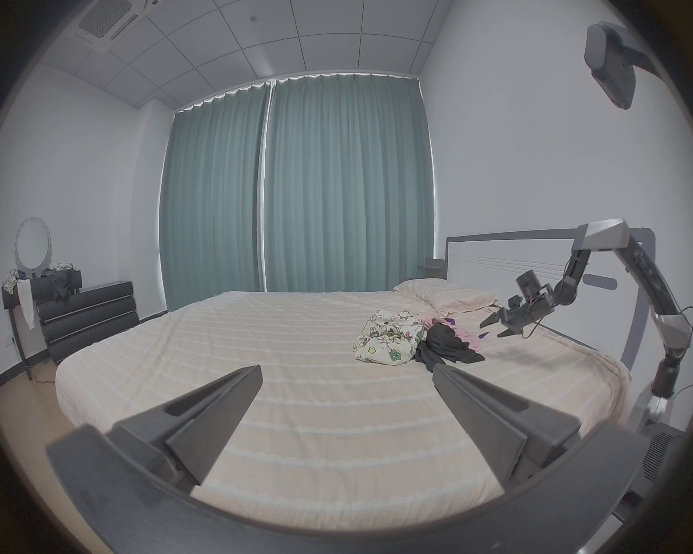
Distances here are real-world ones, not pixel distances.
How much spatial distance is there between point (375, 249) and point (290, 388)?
1.602 m

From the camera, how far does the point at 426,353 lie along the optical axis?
1.760ft

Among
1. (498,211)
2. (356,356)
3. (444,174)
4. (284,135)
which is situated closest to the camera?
(356,356)

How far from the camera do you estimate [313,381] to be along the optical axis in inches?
18.29

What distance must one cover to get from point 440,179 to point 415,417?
76.26 inches

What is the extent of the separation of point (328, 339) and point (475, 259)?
1.103m

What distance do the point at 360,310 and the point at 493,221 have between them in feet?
3.269

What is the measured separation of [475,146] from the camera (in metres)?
0.995

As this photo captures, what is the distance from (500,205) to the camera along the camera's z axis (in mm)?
878

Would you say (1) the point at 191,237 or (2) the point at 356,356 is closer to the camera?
(2) the point at 356,356

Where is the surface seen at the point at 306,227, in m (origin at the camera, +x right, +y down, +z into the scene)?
(-0.394, -0.492, 1.819)

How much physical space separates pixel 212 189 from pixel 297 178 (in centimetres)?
102.0

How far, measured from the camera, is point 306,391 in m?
0.427

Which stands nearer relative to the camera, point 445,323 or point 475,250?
point 445,323

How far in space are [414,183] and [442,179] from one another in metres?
0.302

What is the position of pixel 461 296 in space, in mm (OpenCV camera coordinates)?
(664, 114, 973)

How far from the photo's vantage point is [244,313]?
99.4cm

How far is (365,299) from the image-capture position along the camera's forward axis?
4.245ft

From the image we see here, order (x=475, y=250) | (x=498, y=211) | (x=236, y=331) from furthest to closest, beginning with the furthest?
(x=475, y=250) > (x=498, y=211) > (x=236, y=331)

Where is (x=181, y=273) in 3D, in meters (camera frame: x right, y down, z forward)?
(-2.050, -0.042, 1.866)

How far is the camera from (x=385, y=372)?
1.646 feet

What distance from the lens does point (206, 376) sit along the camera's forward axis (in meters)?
0.433

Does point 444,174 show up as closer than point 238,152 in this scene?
Yes
